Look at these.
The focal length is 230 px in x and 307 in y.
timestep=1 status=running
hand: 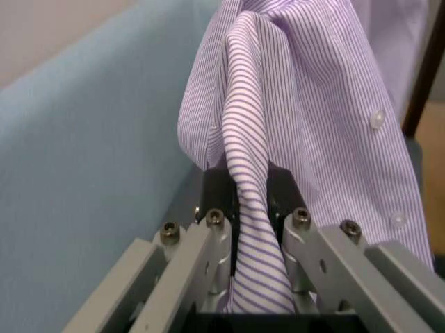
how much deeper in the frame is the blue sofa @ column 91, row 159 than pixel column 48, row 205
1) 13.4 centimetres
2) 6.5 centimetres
2
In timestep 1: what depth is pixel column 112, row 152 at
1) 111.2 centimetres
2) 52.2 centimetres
2
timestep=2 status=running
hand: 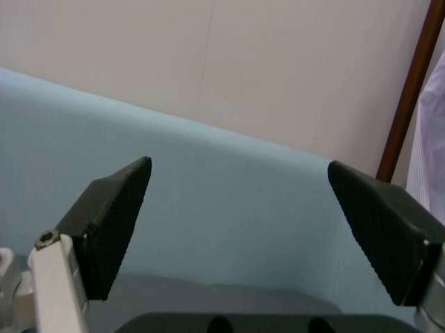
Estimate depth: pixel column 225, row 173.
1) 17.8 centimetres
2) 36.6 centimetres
2
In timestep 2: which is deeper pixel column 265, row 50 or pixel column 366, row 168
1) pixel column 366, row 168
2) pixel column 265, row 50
1
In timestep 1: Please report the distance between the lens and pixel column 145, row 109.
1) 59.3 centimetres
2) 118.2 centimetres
1
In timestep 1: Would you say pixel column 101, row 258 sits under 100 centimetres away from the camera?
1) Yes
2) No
1
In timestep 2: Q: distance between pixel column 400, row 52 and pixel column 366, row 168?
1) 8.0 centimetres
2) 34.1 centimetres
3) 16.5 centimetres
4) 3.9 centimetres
2
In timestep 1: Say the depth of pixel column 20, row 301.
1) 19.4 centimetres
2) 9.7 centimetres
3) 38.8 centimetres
3
